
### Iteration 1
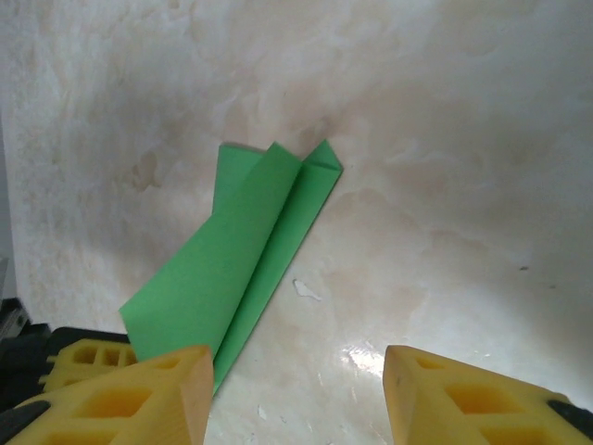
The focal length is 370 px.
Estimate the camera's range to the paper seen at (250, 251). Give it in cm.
15.4
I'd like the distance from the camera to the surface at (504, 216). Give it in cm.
10.7
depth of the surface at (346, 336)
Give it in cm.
14.9

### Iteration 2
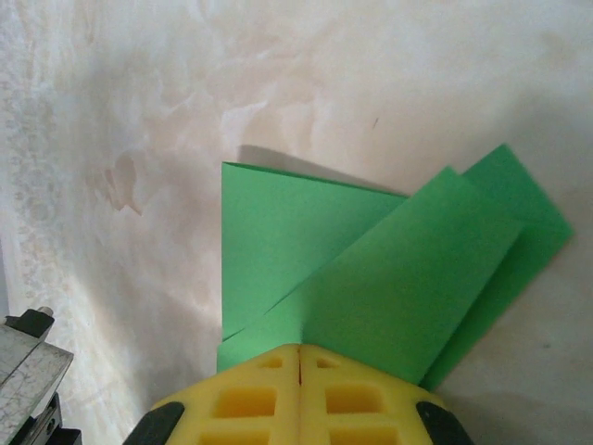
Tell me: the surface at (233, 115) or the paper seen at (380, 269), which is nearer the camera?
paper seen at (380, 269)
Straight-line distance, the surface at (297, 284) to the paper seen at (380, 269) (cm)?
2.4
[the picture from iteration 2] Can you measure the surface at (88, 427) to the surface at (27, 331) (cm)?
24.5
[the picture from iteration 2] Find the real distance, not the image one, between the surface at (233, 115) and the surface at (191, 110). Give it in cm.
2.4

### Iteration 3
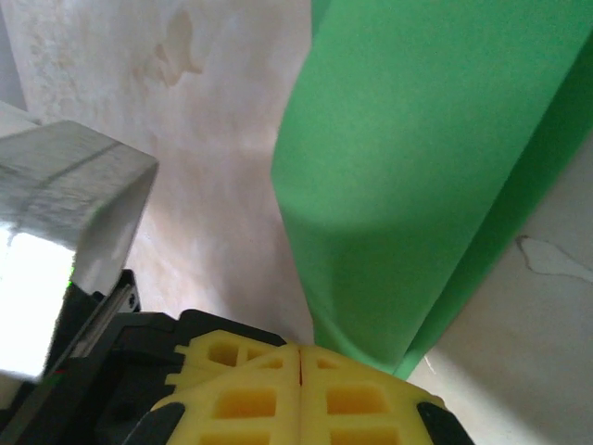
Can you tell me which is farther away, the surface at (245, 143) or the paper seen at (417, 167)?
surface at (245, 143)
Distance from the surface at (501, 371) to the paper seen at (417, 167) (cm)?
5.0
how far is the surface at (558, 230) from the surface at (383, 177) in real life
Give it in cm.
3.6

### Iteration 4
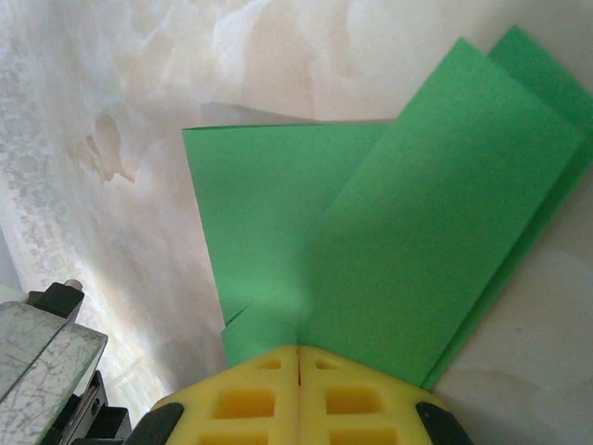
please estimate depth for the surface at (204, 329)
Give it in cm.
13.1
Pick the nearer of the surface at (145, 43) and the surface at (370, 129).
surface at (370, 129)
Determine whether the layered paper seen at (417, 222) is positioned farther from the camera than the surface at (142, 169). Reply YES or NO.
NO
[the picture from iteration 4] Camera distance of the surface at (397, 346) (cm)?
6.8
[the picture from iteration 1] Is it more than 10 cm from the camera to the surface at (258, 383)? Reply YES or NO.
YES
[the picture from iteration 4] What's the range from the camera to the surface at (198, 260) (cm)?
11.8
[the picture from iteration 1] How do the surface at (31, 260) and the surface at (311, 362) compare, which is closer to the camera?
surface at (311, 362)
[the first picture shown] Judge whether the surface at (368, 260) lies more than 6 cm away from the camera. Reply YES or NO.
YES
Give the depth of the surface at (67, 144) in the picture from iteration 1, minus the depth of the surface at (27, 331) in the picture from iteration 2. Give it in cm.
27.5
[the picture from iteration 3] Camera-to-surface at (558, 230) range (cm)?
6.7
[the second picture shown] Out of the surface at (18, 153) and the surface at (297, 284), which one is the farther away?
surface at (18, 153)
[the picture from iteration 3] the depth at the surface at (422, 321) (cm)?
9.1
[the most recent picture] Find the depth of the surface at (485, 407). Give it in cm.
6.1
